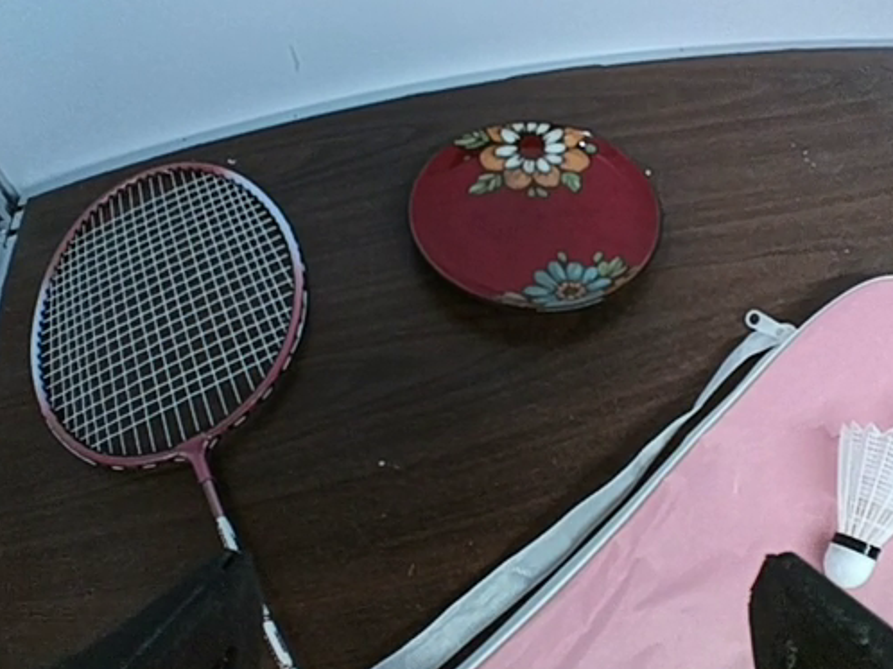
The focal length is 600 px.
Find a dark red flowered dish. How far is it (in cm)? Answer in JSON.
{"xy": [535, 216], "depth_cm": 38.1}
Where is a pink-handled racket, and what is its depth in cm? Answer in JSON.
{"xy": [173, 291], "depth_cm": 34.6}
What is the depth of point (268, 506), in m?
0.277
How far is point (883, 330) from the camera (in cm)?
31.6
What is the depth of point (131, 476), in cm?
28.1
